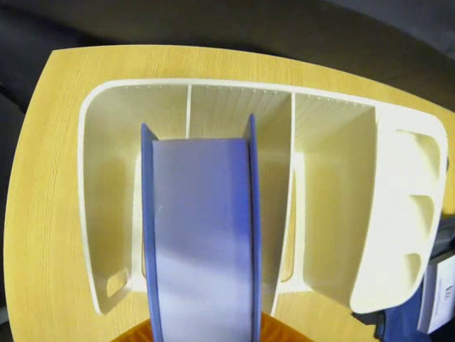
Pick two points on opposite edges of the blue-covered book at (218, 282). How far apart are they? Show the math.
True size ≈ 4.4 cm
Endpoints: (147, 285), (260, 281)
Size in the image = √((260 − 147)² + (285 − 281)²) = 113 px
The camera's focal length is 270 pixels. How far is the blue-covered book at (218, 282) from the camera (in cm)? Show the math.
Distance from the camera = focal length × true size ÷ size in the image = 270 × 4.4 ÷ 113 = 10.5 cm
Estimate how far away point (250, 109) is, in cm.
21.1
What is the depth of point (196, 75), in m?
0.346
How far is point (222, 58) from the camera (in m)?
0.350
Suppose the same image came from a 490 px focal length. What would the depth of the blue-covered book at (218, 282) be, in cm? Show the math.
Distance from the camera = focal length × true size ÷ size in the image = 490 × 4.4 ÷ 113 = 19.1 cm
